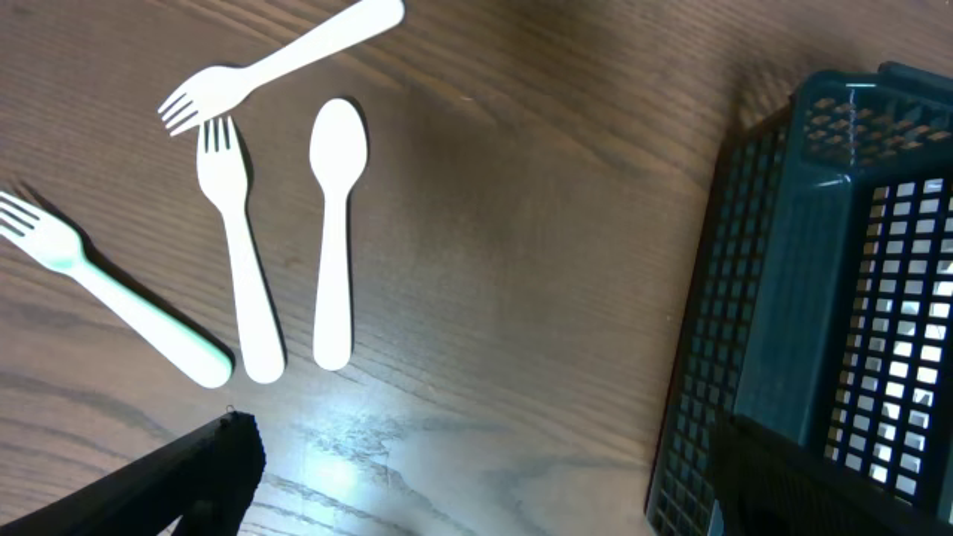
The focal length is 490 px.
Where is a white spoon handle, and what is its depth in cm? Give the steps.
Position in the image: (332, 304)
Edges: (332, 195), (332, 369)
Apparent size = 369 - 195 = 174 px
True size ≈ 10.7 cm
Depth = focal length · true size / apparent size = 490 · 10.7 / 174 = 30.1 cm
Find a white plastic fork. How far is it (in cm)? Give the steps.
Position in the image: (219, 163)
Edges: (209, 122), (273, 381)
Apparent size = √((273 - 209)² + (381 - 122)²) = 267 px
True size ≈ 16.1 cm
Depth = focal length · true size / apparent size = 490 · 16.1 / 267 = 29.5 cm
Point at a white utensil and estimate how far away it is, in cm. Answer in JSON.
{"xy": [37, 233], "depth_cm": 27.6}
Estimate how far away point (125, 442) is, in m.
0.284
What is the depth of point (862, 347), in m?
0.306
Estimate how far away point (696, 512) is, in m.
0.257
